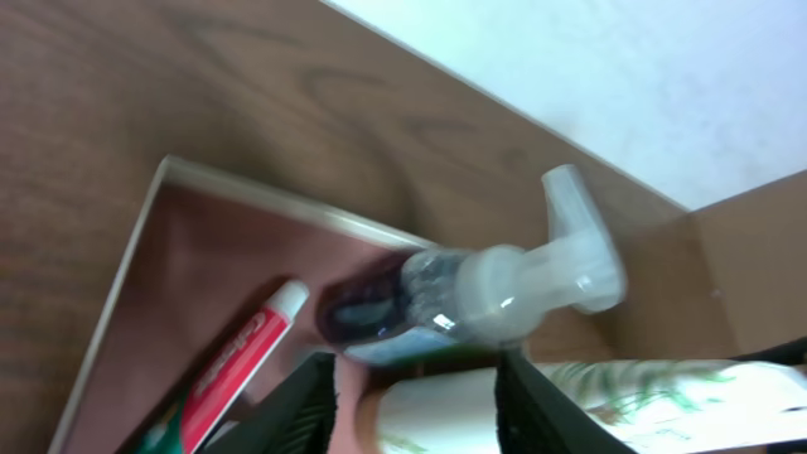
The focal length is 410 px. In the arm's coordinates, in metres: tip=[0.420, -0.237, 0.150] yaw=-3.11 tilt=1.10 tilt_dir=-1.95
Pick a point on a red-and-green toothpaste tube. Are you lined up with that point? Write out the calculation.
Red-and-green toothpaste tube: pixel (174, 436)
Going straight down, the gripper lands at: (224, 409)
Offset right in the picture ~ -0.018 m
Offset up in the picture ~ -0.011 m
Picture right, in the arm's axes = (cos(yaw), sin(yaw)) = (cos(-3.11), sin(-3.11)) = (-1.000, -0.032)
Picture up, in the arm's axes = (-sin(yaw), cos(yaw)) = (0.032, -1.000)
Move = offset right * picture right + offset up * picture up = -0.018 * (-1.000, -0.032) + (-0.011) * (0.032, -1.000) = (0.018, 0.012) m
Goal = tip + move = (0.420, -0.237) + (0.018, 0.012) = (0.438, -0.225) m
Distance to move = sqrt(0.018**2 + 0.012**2) = 0.022 m
Lined up (within 0.02 m)? 0.022 >= 0.02, so no
